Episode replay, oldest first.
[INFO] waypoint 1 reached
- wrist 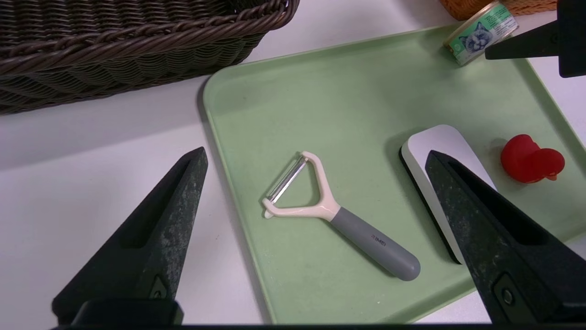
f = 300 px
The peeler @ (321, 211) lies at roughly twenty-five centimetres from the camera.
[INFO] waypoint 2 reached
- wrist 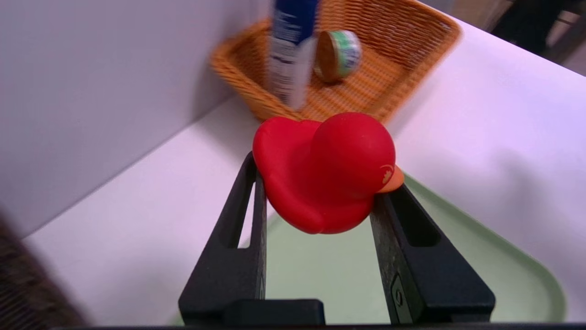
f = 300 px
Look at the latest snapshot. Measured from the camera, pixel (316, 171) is nine centimetres away.
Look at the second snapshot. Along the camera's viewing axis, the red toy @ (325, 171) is nine centimetres out.
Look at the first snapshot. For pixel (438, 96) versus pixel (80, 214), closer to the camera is pixel (80, 214).
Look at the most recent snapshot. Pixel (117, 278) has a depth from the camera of twenty-seven centimetres.
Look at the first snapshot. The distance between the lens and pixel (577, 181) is thirty-two centimetres.
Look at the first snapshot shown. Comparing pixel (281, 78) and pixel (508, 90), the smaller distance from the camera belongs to pixel (281, 78).
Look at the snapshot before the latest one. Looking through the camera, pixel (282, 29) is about thirty-three centimetres away.
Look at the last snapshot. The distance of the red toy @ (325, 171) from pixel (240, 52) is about thirty centimetres.
